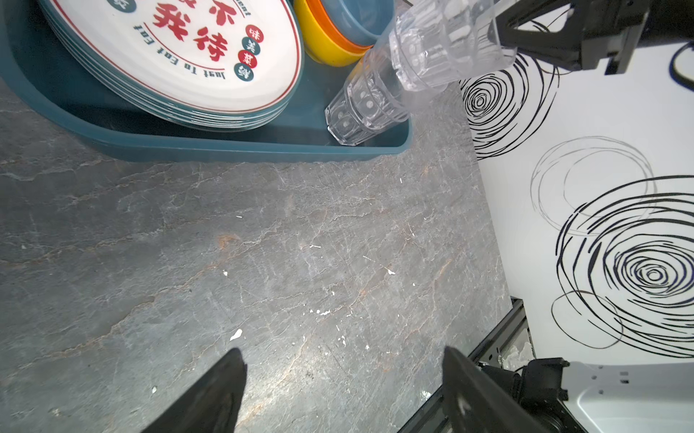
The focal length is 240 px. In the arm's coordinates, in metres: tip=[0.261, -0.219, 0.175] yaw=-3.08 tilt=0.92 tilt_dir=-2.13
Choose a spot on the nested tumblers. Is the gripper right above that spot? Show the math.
Nested tumblers: at (360, 108)
Spot straight below the gripper: (230, 318)
Offset right in the image ≈ 0.104 m
Offset up in the image ≈ 0.213 m
Image right, in the arm's axes = (cos(yaw), sin(yaw)) = (cos(-3.08), sin(-3.08)) = (-0.998, -0.062)
Image up, in the arm's axes = (-sin(yaw), cos(yaw)) = (0.062, -0.998)
Move = offset right × image right + offset up × image up = 0.104 × (-0.998, -0.062) + 0.213 × (0.062, -0.998) = (-0.091, -0.219) m
Target = tip + move = (0.261, -0.219) + (-0.091, -0.219) = (0.170, -0.438) m
Length of the move = √((-0.091)² + (-0.219)²) = 0.237 m
Lined up (within 0.02 m)? 0.237 ≥ 0.02, so no
